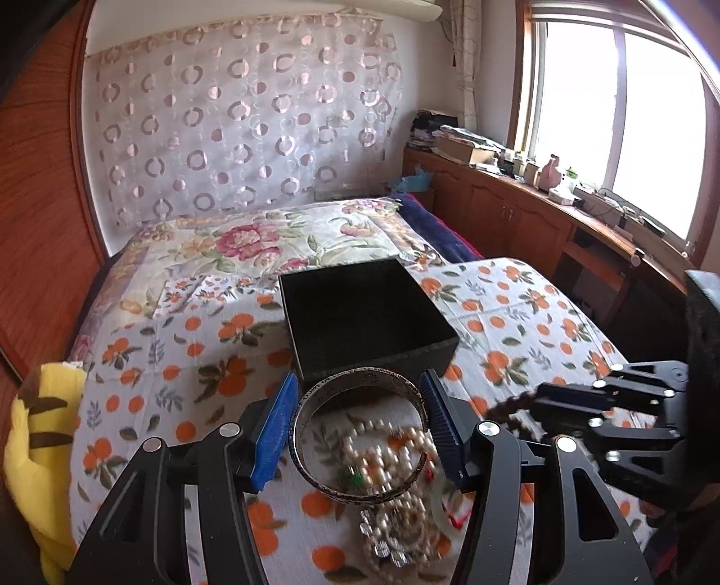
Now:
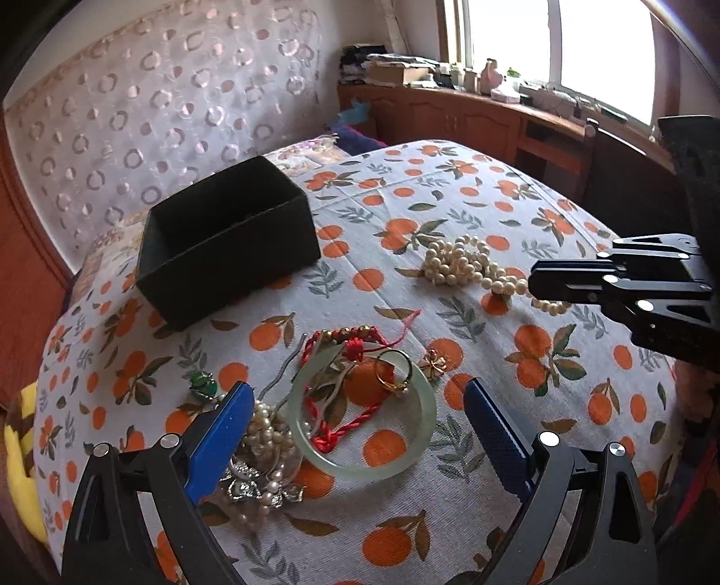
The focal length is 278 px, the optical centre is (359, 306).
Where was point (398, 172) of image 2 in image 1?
[491, 297]
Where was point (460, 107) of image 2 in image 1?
[518, 200]
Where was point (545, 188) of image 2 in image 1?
[595, 329]
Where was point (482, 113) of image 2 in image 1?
[537, 210]
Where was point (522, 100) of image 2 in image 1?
[575, 203]
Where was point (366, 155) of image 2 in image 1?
[462, 266]
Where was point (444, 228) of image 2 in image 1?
[526, 366]
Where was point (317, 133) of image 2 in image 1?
[378, 191]
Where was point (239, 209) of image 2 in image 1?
[363, 302]
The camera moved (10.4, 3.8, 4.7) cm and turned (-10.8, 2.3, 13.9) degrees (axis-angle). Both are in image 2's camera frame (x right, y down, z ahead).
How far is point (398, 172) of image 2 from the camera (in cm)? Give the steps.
Match in image 1: (491, 297)
Lens distortion: too large to triangulate
Estimated depth ≈ 29.4 cm
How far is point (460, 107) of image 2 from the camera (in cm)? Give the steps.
Match in image 1: (518, 200)
Lens distortion: too large to triangulate
Estimated depth ≈ 105.5 cm
